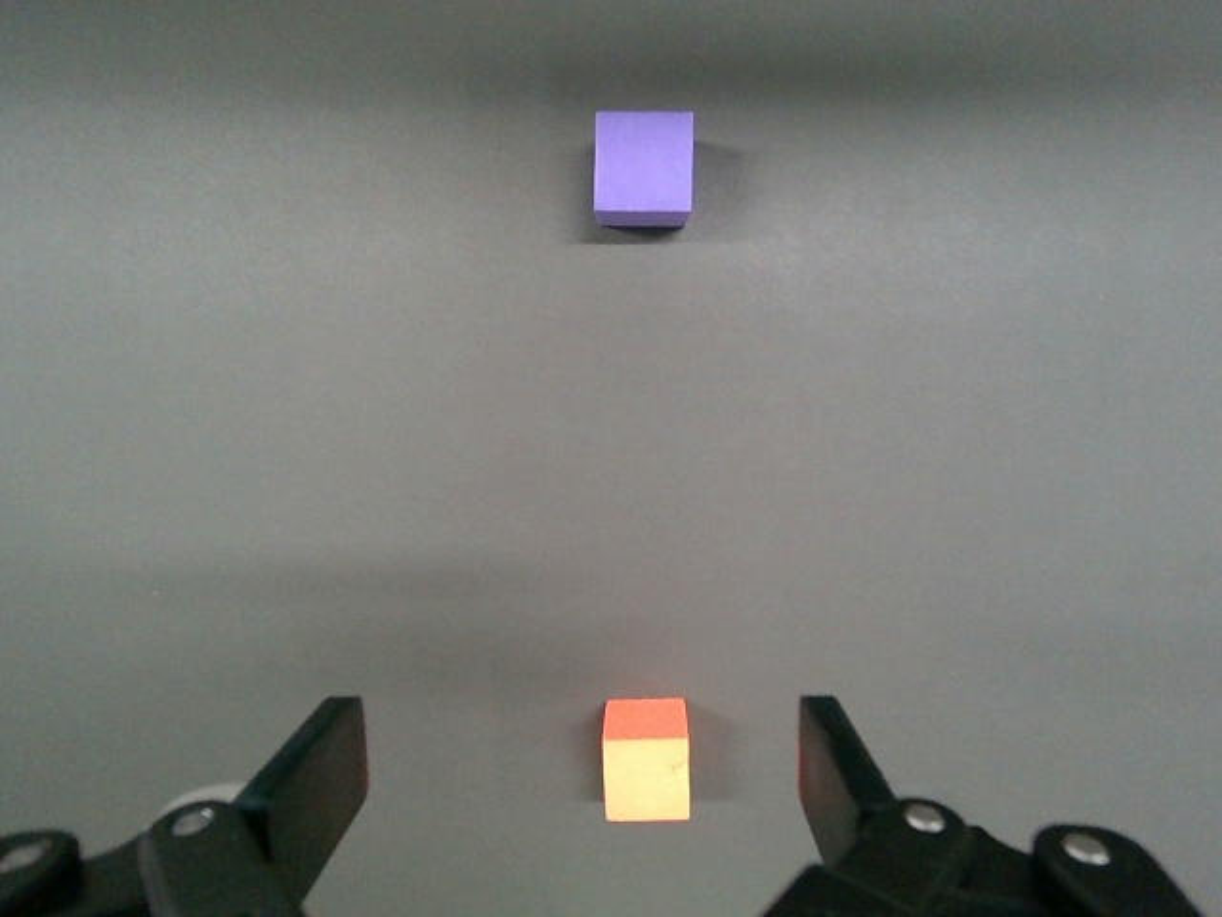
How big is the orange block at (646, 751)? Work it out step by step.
Real size ≈ 8.5 cm
Edge pixels: (646, 698), (646, 820)
Size in pixels = 820 - 698 = 122 px
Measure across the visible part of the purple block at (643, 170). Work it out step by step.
Real size ≈ 6.3 cm
Edge pixels: (594, 170), (694, 170)
Size in pixels = 694 - 594 = 100 px
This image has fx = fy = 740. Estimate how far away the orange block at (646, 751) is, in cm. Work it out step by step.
Depth = focal length * real size / size in pixels = 740 * 8.5 / 122 = 51.6 cm
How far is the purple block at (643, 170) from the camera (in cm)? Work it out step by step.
Depth = focal length * real size / size in pixels = 740 * 6.3 / 100 = 46.6 cm
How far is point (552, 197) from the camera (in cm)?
52.3
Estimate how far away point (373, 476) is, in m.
0.56
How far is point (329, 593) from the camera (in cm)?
57.1
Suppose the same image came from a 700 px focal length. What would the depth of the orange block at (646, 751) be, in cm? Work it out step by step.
Depth = focal length * real size / size in pixels = 700 * 8.5 / 122 = 48.8 cm
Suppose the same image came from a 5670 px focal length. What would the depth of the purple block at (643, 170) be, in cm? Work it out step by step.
Depth = focal length * real size / size in pixels = 5670 * 6.3 / 100 = 357.2 cm
